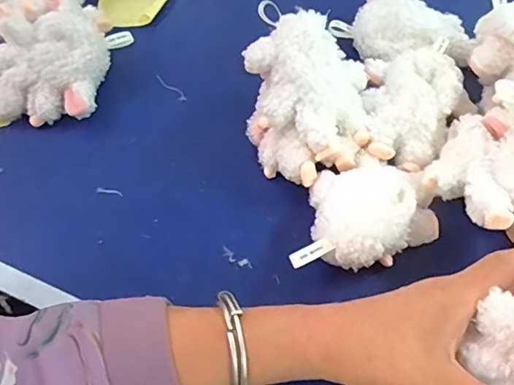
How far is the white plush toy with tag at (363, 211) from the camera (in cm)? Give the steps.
Edge pixels: (310, 226), (439, 226)
True size ≈ 10.2 cm
Apparent size = 439 - 310 = 129 px
Focal length ≈ 490 px
Distance from the camera = focal length · true size / apparent size = 490 · 10.2 / 129 = 38.7 cm
